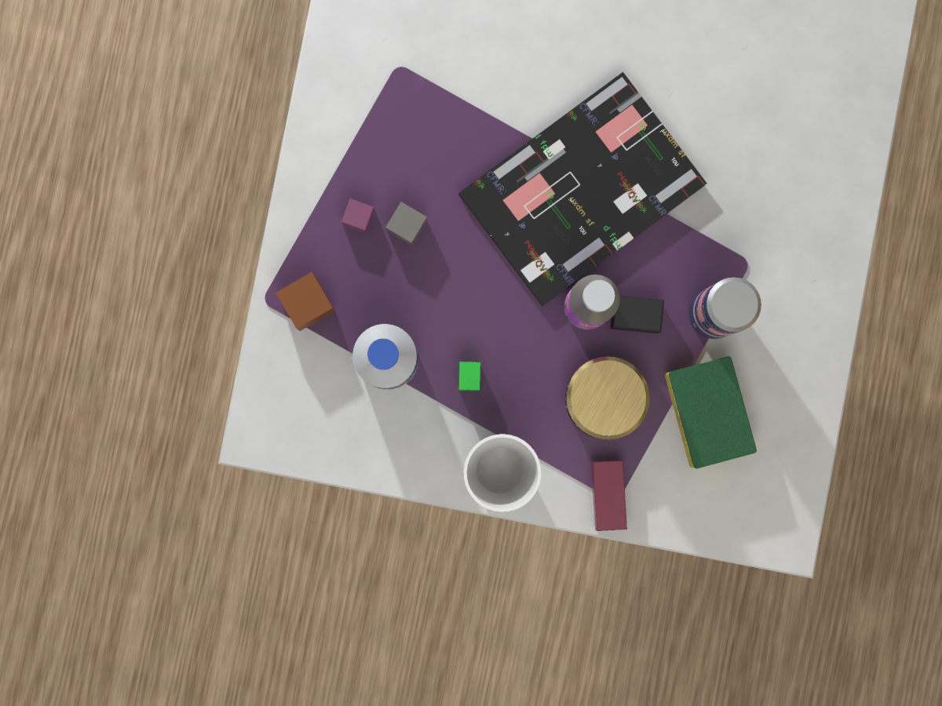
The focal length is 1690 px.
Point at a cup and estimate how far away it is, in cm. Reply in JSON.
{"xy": [502, 472], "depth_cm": 175.7}
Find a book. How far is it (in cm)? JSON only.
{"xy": [582, 188], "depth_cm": 175.9}
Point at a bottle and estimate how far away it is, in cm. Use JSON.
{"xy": [591, 302], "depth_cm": 162.1}
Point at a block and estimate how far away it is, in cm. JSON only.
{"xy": [406, 223], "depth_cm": 173.8}
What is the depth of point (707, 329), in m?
1.694
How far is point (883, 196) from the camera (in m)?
2.444
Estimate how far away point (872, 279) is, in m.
2.438
